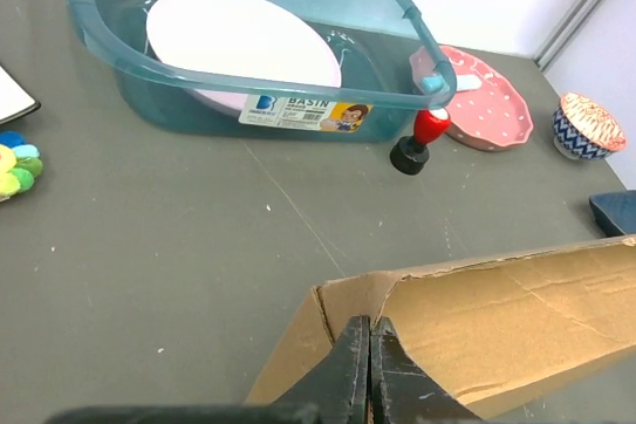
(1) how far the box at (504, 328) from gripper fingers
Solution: About 0.087 m from the box at (504, 328).
